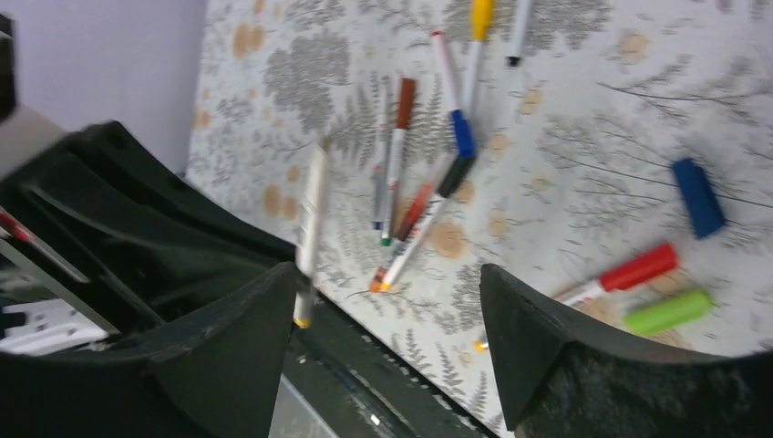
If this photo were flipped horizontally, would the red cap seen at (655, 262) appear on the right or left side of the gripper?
Left.

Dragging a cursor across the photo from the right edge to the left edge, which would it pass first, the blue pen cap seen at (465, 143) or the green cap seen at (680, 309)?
The green cap.

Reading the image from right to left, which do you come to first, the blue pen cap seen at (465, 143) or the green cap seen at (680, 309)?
The green cap.

